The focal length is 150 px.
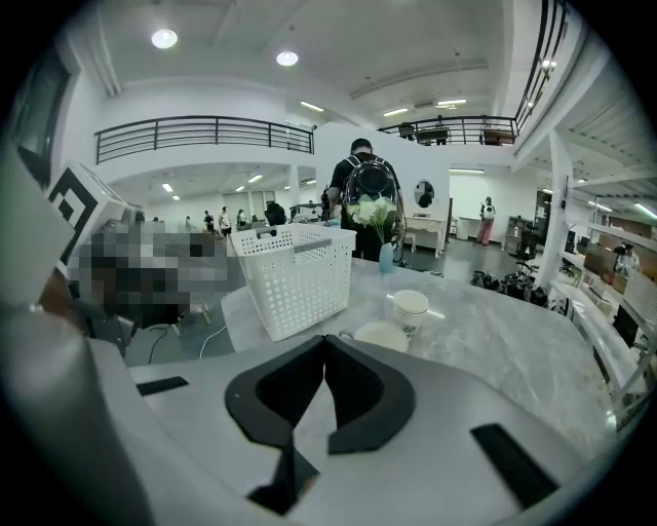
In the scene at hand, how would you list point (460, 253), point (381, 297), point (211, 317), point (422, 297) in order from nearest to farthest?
1. point (422, 297)
2. point (381, 297)
3. point (211, 317)
4. point (460, 253)

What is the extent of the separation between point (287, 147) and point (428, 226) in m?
4.37

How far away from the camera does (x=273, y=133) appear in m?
3.58

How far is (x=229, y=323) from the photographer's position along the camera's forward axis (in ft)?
1.22

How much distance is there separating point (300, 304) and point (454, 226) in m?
5.16

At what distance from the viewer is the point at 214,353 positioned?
3.253 feet

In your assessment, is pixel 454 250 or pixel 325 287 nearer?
pixel 325 287

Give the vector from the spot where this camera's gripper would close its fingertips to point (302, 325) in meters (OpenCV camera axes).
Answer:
(-0.053, 0.093, 0.230)

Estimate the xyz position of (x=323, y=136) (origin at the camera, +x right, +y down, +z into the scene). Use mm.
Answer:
(-145, -3682, 3844)

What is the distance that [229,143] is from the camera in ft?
9.62

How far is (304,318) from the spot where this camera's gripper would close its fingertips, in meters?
0.24

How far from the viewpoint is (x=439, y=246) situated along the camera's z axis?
2704 mm

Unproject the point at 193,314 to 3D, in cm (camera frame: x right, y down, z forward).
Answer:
(-159.4, 63.4, 143.1)

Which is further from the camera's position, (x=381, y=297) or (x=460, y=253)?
(x=460, y=253)

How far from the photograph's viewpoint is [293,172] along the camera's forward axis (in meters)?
4.28

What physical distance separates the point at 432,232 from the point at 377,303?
10.317ft

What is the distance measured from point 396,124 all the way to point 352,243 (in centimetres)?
582.9

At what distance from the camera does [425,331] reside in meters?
0.32

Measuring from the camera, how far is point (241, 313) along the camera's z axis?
0.41 meters

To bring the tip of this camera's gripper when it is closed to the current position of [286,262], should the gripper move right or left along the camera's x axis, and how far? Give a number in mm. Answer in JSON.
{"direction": "left", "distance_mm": 66}

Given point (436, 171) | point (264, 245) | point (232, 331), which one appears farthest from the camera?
point (436, 171)

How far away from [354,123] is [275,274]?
6.63m

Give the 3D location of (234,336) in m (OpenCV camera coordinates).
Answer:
(-0.233, 0.186, 0.328)

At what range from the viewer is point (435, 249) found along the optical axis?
9.097 ft

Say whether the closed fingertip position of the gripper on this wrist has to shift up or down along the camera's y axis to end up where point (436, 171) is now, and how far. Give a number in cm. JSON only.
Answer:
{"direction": "up", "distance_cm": 188.8}

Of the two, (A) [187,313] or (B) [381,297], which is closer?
(B) [381,297]

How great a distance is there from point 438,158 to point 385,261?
11.226 feet
